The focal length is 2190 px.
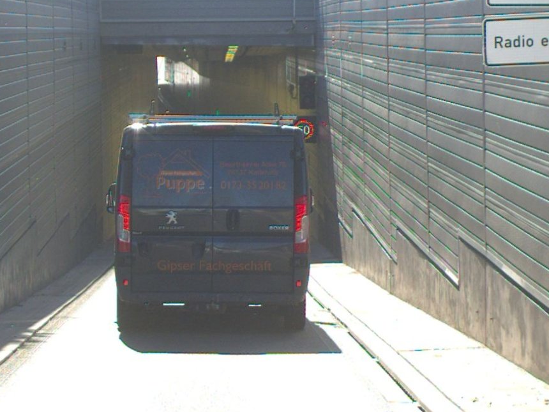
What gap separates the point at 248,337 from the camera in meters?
21.8

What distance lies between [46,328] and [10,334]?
1.00 metres

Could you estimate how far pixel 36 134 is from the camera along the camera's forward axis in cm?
2761

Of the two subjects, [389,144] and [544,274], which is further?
[389,144]

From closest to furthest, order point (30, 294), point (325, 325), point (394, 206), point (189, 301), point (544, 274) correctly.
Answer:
point (544, 274) < point (189, 301) < point (325, 325) < point (30, 294) < point (394, 206)

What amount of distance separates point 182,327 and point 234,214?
200cm

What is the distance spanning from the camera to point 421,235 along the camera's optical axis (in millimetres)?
28122

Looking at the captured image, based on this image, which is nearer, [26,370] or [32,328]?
[26,370]

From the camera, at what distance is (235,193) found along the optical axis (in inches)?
866

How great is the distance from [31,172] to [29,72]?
1.24 m

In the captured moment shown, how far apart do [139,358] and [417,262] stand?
946 centimetres

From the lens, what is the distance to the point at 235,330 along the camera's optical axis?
23087 mm

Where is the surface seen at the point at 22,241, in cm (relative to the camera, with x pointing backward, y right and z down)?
(-2547, -294, 41)

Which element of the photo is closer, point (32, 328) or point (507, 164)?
point (507, 164)

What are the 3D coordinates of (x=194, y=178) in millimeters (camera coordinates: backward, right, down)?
(-21972, -808, -276)

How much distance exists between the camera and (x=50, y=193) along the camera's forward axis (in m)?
29.7

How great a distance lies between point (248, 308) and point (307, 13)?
28056mm

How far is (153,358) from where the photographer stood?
63.5 ft

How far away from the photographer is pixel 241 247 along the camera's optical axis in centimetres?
2199

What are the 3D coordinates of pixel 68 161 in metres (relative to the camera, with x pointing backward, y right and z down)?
(-33.17, -3.13, -0.68)

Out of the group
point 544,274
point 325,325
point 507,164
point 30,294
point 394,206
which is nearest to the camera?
point 544,274

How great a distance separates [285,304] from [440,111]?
4.13 meters

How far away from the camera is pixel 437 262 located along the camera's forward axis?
26085 mm
